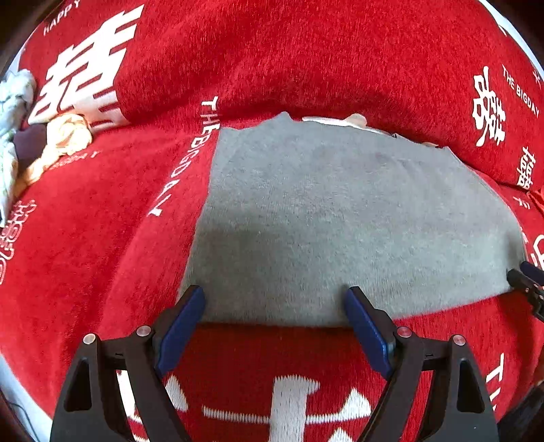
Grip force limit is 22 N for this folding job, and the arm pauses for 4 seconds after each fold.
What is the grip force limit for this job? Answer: 22 N
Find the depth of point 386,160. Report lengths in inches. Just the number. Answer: 8.2
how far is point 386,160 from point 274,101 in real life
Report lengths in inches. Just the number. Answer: 7.7
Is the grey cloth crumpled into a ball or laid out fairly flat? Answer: Laid out fairly flat
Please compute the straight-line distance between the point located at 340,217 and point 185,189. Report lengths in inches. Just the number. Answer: 6.4
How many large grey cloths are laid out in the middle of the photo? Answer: One
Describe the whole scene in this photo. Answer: A grey piece of cloth lies on a red, sofa-like surface covered in fabric with white characters and lettering. Black gripper parts with blue tips reach in from the bottom and right edges. Some crumpled light-coloured cloth is bunched up at the upper left.
